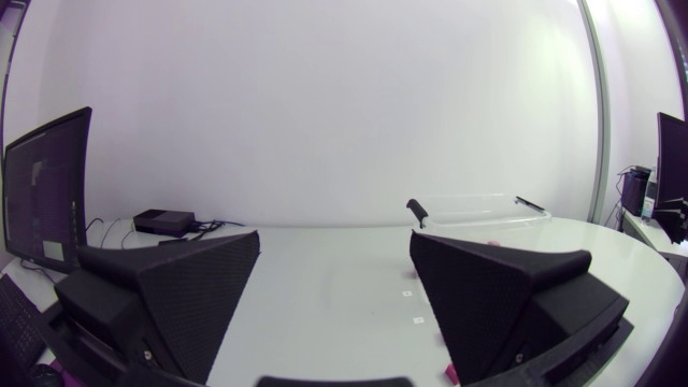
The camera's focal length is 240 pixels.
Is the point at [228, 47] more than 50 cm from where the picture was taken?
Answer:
yes
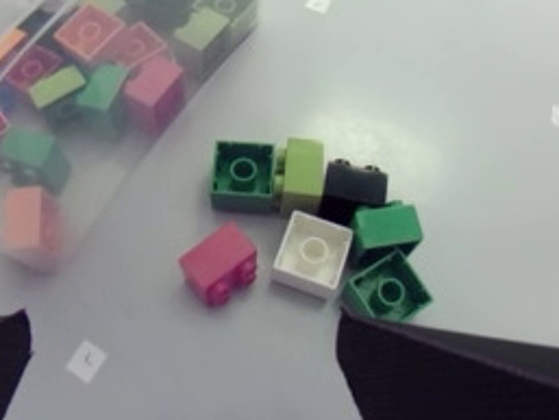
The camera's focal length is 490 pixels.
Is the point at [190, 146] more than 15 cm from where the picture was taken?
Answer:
yes
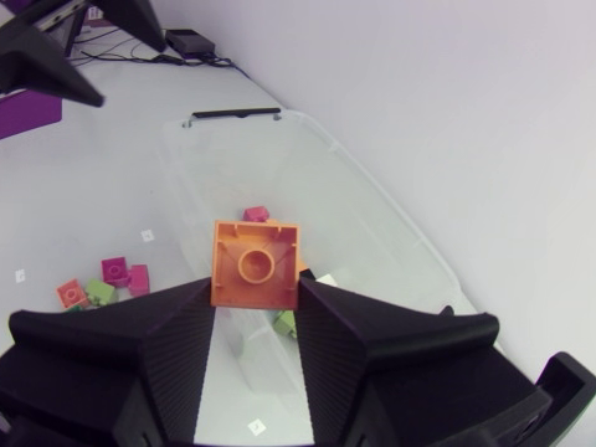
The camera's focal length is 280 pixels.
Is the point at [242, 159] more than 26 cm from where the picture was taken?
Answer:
yes
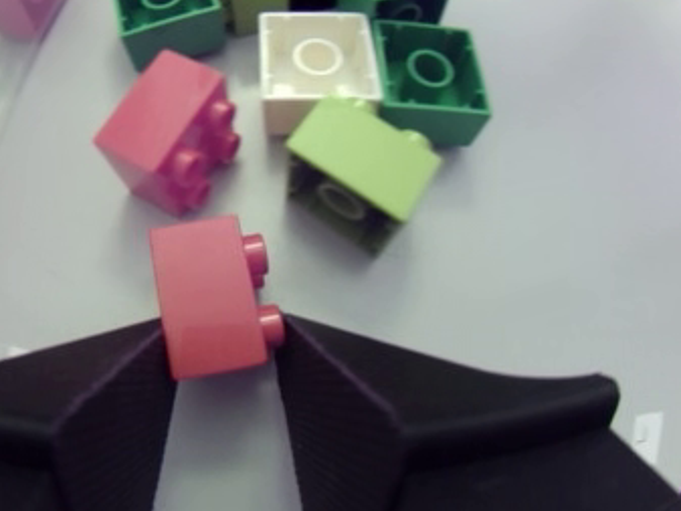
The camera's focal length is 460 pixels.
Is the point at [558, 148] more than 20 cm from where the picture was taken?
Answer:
no
